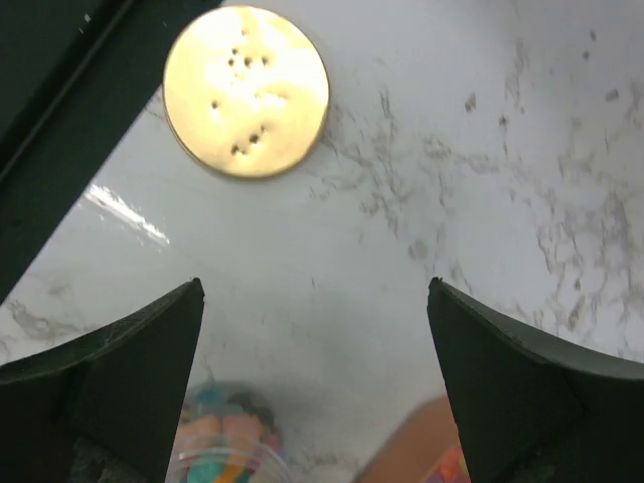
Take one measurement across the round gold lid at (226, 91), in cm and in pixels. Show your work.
True size ≈ 8.1 cm
Edge pixels: (163, 91), (328, 91)
Size in pixels = 328 - 163 = 165 px
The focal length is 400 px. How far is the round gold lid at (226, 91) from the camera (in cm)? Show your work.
Depth = focal length · true size / size in pixels = 400 · 8.1 / 165 = 19.6 cm
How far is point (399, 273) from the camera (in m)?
0.24
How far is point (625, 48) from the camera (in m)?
0.25
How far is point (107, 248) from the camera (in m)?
0.20
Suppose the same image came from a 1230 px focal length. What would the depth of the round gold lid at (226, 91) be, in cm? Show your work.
Depth = focal length · true size / size in pixels = 1230 · 8.1 / 165 = 60.4 cm
